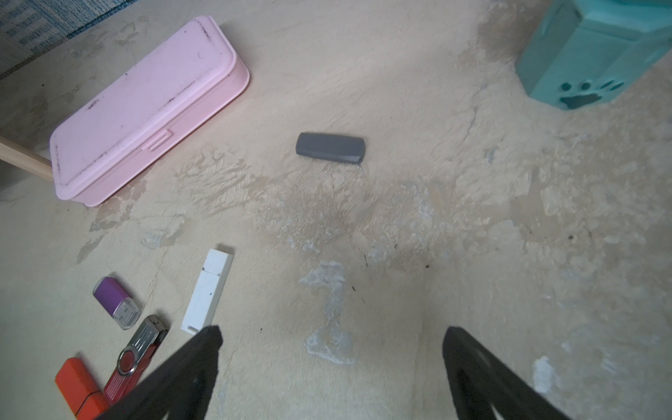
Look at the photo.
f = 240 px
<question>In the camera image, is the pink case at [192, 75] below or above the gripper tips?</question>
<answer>above</answer>
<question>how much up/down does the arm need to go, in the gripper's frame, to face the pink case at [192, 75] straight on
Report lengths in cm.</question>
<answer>up 9.3</answer>
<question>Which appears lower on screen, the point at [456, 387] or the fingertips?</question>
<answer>the point at [456, 387]</answer>
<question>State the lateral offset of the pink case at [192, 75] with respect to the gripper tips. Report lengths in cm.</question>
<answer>left 12.7</answer>
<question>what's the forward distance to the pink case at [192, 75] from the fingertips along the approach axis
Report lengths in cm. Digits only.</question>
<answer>17.4</answer>
